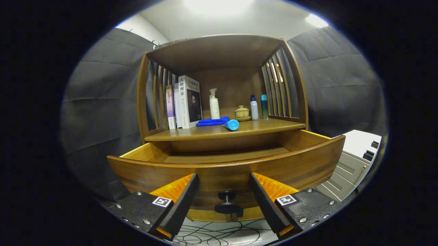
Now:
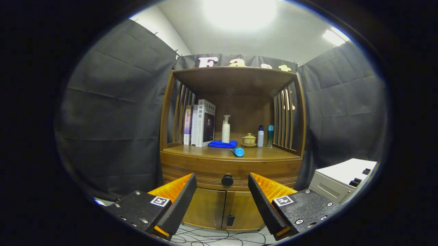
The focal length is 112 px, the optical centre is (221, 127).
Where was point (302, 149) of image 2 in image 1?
[306, 115]
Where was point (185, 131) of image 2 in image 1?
[168, 113]
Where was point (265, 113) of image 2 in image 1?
[254, 84]
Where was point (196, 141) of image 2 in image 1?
[183, 123]
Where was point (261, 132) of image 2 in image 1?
[254, 102]
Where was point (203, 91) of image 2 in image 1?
[183, 70]
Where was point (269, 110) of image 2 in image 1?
[258, 80]
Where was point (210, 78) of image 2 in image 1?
[188, 53]
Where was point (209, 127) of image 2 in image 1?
[194, 105]
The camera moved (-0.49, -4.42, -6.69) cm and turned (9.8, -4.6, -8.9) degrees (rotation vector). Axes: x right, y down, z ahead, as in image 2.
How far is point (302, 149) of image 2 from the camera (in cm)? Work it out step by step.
Same point in image 1: (306, 115)
Lens distortion: too large to triangulate
Estimated depth ≈ 32.5 cm
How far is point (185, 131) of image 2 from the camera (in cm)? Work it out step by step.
Same point in image 1: (168, 113)
Lens distortion: too large to triangulate
Estimated depth ≈ 57.8 cm
